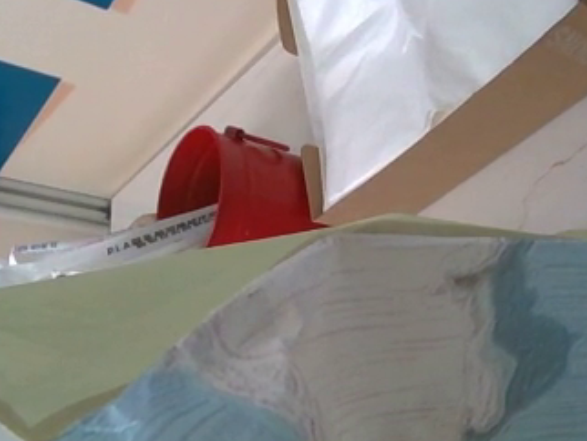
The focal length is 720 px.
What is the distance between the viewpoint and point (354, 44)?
1.519 feet

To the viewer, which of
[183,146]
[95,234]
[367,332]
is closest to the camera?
[367,332]

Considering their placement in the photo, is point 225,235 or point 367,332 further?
point 225,235

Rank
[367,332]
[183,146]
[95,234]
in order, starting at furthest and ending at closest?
1. [95,234]
2. [183,146]
3. [367,332]

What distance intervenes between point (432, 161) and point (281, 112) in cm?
24.6

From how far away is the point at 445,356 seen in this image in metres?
0.110

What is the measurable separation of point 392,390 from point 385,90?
0.337 m

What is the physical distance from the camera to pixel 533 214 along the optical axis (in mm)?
371

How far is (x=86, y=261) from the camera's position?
42.7cm

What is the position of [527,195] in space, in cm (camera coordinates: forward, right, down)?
(37.6, 12.6, -1.3)

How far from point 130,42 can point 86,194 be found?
352 millimetres

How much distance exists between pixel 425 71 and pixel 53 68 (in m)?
0.460

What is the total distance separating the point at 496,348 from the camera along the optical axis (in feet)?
0.377

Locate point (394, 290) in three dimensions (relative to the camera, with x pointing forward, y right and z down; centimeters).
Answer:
(10.5, 1.5, 1.0)

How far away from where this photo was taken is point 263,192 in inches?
17.37

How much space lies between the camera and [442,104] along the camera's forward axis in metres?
0.371

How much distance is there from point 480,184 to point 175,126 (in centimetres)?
49.3

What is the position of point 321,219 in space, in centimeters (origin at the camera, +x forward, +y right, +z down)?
(44.5, 1.8, 0.0)

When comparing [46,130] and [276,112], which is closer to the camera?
[276,112]

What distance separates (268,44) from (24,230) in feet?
1.550

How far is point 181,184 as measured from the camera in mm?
505

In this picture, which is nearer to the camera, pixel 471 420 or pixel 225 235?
pixel 471 420

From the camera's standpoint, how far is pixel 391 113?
16.25 inches
